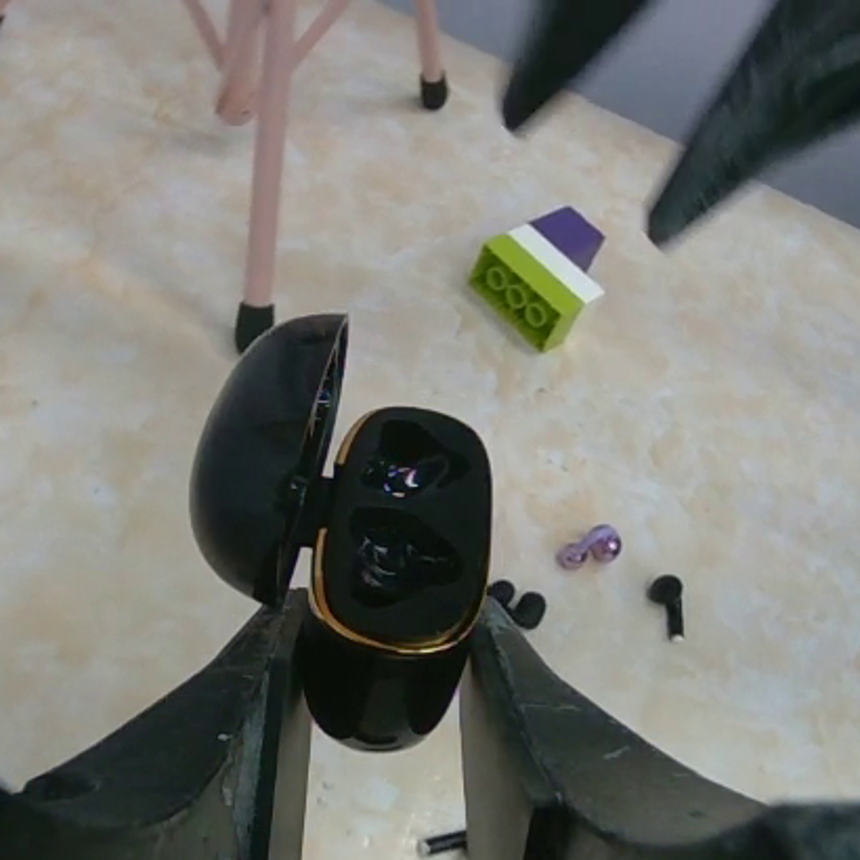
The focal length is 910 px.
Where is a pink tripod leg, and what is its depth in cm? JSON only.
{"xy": [277, 47], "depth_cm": 39.1}
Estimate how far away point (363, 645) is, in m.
0.109
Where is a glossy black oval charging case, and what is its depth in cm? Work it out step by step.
Pixel: (389, 523)
Edge pixels: (245, 355), (460, 673)
Size in pixels = sqrt((460 - 245)^2 + (673 - 355)^2) = 384 px
Physical size: about 5.0 cm
Depth = focal length * physical size / size in pixels = 910 * 5.0 / 384 = 11.8 cm
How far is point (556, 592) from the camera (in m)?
0.426
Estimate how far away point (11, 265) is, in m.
0.457
